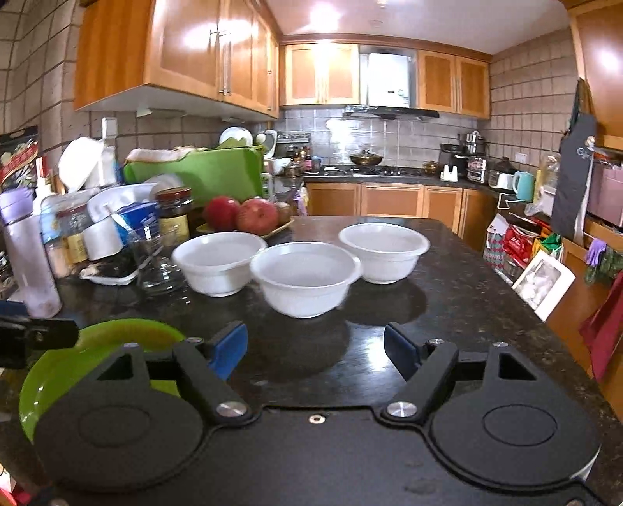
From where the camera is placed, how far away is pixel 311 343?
11.30 inches

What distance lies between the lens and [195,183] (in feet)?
2.32

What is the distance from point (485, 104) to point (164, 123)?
2.92 m

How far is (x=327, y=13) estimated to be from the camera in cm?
171.7

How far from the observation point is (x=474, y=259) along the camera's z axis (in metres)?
0.47

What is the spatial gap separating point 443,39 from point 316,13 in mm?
1240

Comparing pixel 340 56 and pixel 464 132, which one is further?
pixel 464 132

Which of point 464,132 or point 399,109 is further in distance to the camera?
point 464,132

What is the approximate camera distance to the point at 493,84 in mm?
2200

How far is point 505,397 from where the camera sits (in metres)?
0.05

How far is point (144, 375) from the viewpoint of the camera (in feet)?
0.21

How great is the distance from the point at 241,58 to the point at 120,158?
94.3 cm

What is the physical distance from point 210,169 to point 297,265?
451 mm

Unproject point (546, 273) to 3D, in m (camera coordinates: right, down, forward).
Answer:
(1.246, 0.088, 1.212)

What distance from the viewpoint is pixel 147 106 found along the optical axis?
0.95m

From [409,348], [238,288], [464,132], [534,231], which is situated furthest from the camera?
[464,132]

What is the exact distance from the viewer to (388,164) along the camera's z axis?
3033 mm

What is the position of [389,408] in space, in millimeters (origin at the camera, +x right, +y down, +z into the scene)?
(16, 33, 56)

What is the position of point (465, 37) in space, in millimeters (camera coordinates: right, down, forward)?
(1364, -2020, 1832)

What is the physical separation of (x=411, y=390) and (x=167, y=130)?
162.8 cm

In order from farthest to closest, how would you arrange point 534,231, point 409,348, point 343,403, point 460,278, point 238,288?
point 534,231
point 460,278
point 238,288
point 343,403
point 409,348

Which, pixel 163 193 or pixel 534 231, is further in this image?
pixel 534 231

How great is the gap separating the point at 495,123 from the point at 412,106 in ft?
2.98
